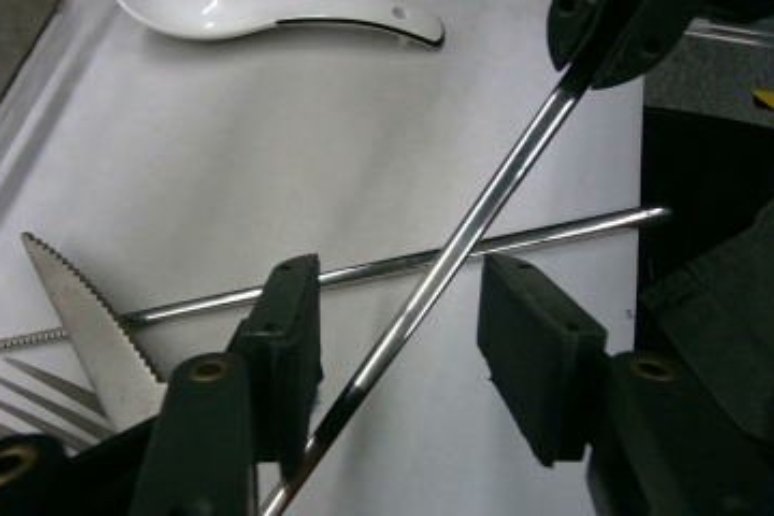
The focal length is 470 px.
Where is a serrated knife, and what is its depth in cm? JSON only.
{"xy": [117, 366], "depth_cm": 13.9}
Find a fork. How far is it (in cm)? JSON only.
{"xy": [95, 428], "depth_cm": 14.3}
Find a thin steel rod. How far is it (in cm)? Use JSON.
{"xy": [572, 84], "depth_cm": 9.5}
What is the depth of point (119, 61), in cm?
19.5
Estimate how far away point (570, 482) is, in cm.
13.9
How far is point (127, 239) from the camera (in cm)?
16.7
